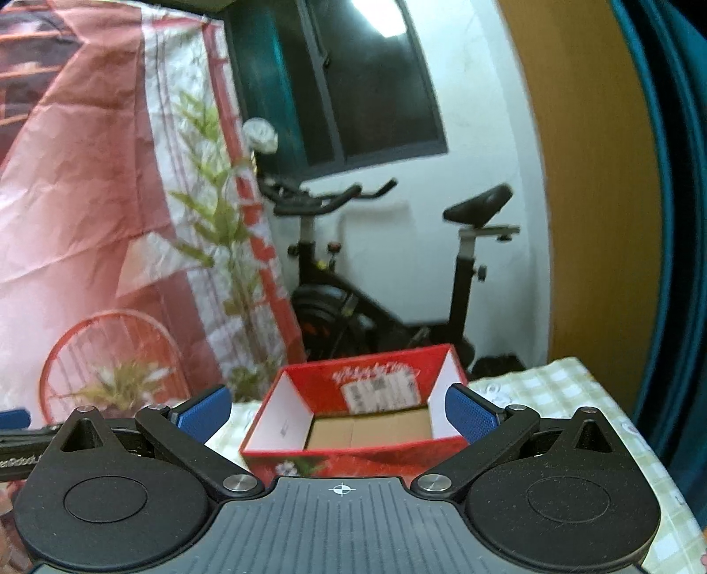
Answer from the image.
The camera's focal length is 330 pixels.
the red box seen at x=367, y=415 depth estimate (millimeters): 603
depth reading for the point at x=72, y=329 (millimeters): 529
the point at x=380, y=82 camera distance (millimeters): 1239
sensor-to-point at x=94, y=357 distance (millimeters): 574
